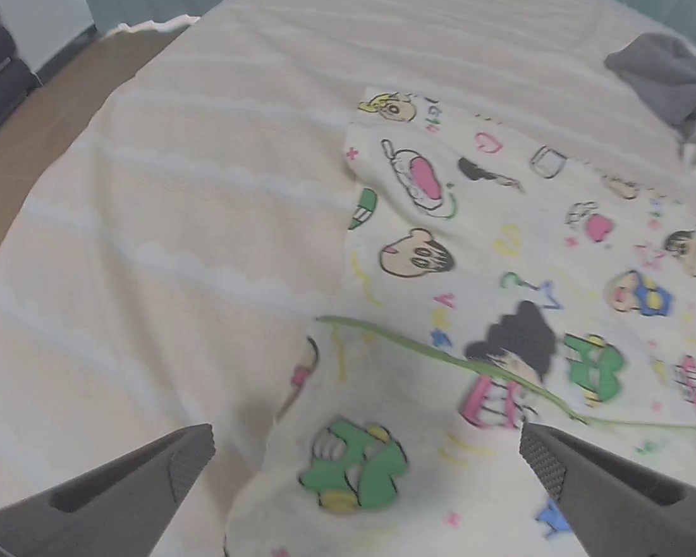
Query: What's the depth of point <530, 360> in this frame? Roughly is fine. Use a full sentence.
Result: Along the camera's viewing axis, point <530, 360> is 6 in out.
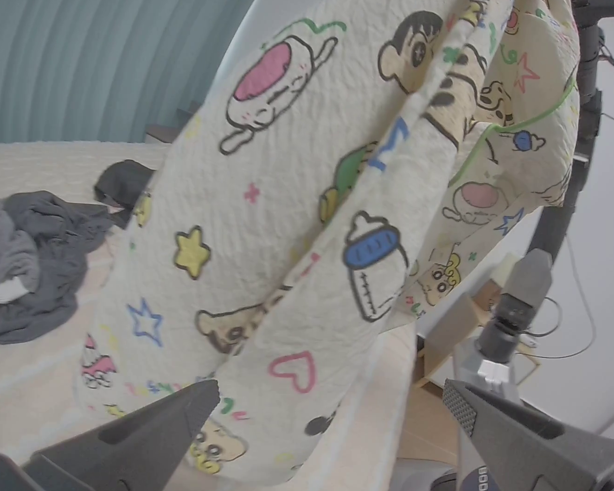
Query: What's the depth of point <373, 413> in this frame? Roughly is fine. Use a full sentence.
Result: Along the camera's viewing axis, point <373, 413> is 12 in out.
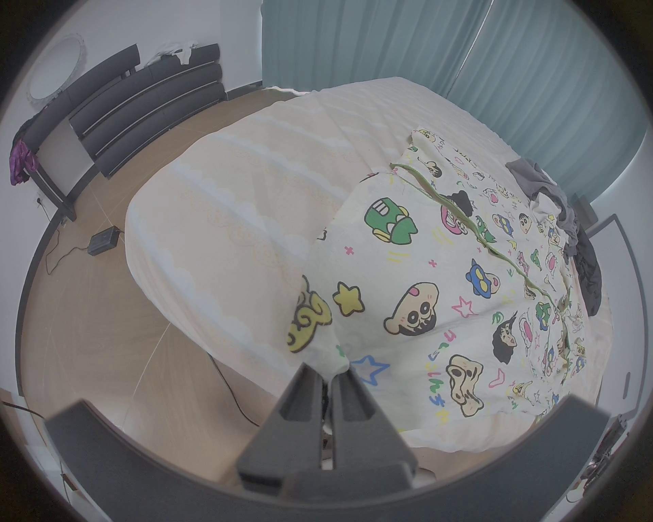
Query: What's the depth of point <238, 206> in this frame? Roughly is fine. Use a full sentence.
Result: Along the camera's viewing axis, point <238, 206> is 6 in out.
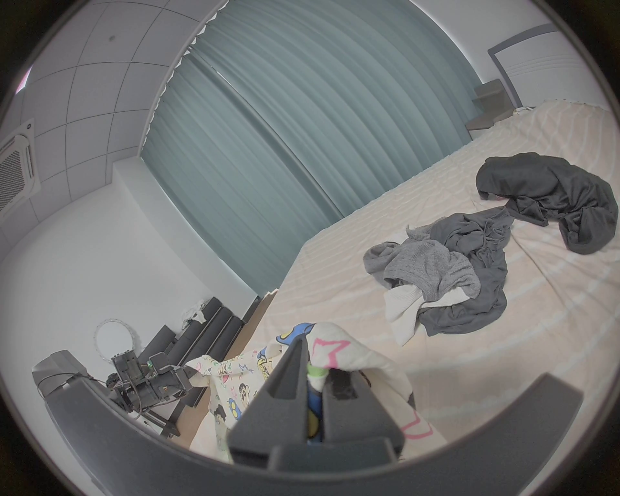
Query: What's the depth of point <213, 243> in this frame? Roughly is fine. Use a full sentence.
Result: Along the camera's viewing axis, point <213, 243> is 80 in out.
